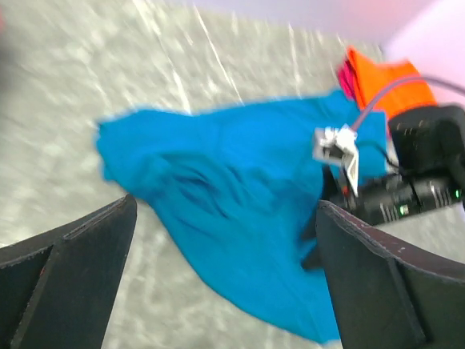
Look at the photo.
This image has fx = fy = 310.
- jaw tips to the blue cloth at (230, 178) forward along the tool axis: 212 mm.
